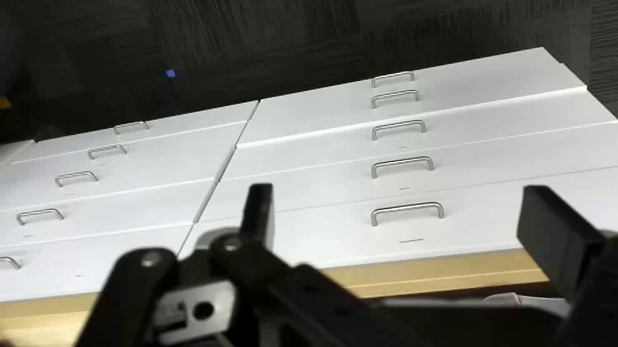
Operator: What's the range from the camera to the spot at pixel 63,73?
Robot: roughly 59.3 in
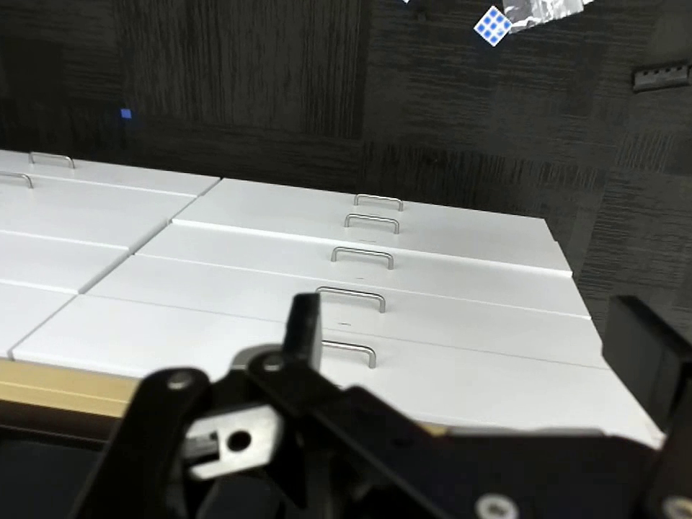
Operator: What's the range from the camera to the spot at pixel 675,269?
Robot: roughly 52.8 in
